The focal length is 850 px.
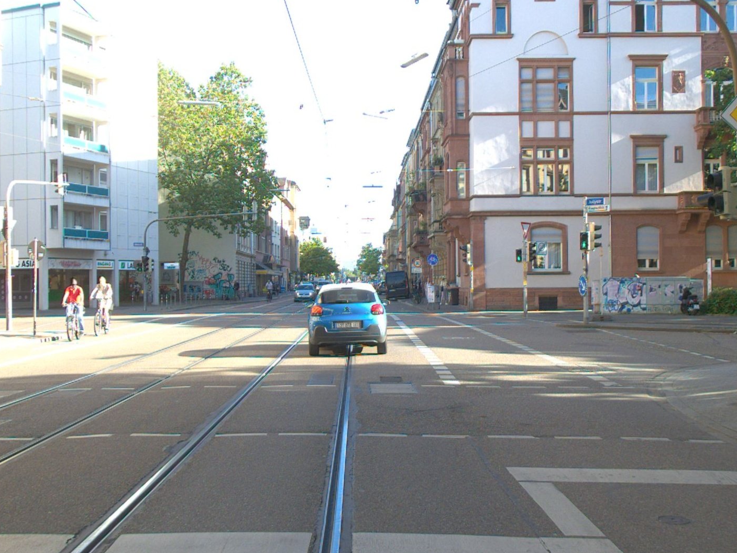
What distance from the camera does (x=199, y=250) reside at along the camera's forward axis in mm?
79027

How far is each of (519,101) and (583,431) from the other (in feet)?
120

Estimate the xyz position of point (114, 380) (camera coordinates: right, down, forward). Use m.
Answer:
(-4.15, 1.62, 13.81)

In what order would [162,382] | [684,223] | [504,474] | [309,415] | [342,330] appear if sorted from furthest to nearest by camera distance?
[684,223] → [342,330] → [162,382] → [309,415] → [504,474]

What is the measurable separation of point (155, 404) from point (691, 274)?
37.9 metres

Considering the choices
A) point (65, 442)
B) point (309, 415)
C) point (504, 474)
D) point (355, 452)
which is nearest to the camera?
point (504, 474)

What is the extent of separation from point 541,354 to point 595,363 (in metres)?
1.83

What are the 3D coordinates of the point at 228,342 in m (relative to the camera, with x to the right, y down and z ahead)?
(-3.70, 1.66, 22.31)

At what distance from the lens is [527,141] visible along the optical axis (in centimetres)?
4366

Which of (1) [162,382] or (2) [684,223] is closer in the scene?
(1) [162,382]

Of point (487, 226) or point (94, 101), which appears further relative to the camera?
point (94, 101)

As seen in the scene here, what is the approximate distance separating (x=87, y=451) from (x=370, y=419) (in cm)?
322

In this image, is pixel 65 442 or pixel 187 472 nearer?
pixel 187 472

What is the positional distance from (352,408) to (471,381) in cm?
355

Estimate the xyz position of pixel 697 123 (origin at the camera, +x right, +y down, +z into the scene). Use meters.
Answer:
(16.91, -7.49, 43.47)

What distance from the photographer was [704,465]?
24.6 feet

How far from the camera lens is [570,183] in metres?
43.9

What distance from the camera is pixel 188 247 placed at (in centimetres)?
7896

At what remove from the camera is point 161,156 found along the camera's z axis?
259ft

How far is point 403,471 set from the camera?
7022 mm

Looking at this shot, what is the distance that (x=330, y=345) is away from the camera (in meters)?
17.9

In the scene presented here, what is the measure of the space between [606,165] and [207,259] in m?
45.0

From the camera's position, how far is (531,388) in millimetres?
12578
